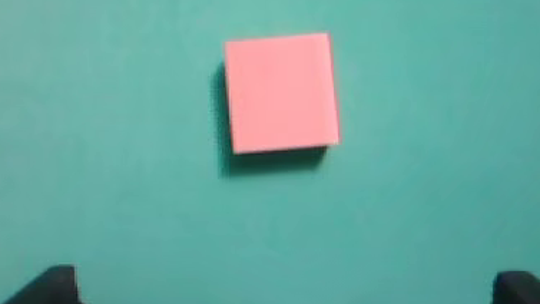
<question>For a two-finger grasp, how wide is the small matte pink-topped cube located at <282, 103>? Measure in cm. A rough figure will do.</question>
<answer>around 3 centimetres</answer>
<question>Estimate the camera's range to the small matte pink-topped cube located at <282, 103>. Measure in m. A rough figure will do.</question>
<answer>around 0.19 metres</answer>
